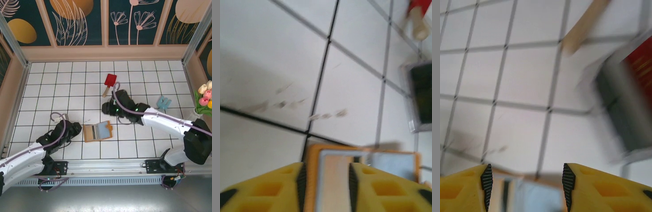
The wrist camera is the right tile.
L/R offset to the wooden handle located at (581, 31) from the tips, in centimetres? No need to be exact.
7 cm to the right, roughly.

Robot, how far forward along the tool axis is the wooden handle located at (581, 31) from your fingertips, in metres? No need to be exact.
0.16 m from the fingertips.

